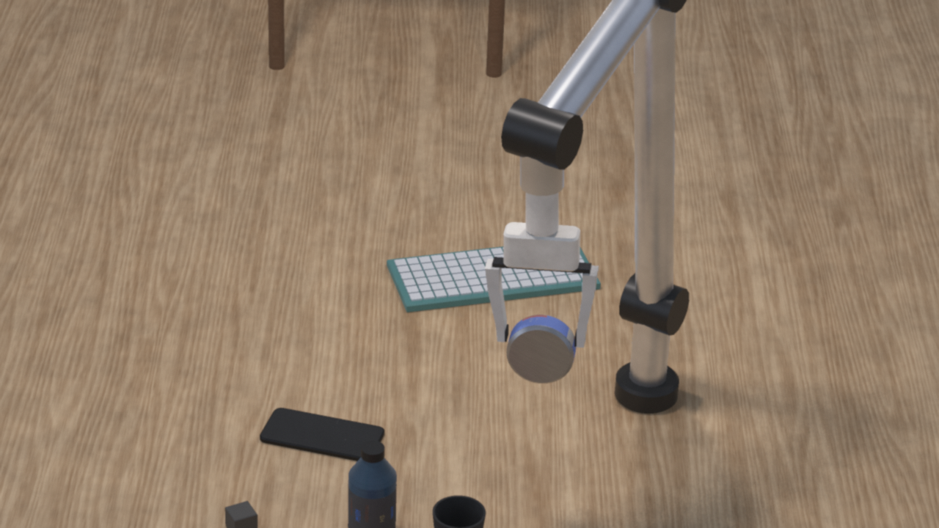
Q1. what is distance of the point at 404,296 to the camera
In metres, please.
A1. 3.53m

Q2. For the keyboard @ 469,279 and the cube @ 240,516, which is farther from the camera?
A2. The keyboard

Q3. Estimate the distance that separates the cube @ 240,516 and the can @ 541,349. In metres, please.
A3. 0.45m

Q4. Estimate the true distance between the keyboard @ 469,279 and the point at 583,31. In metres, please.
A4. 0.88m

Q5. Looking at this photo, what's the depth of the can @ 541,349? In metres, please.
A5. 2.95m

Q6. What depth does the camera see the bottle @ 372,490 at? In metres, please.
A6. 3.00m

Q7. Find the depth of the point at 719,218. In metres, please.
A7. 3.77m

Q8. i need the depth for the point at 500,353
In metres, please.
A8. 3.44m

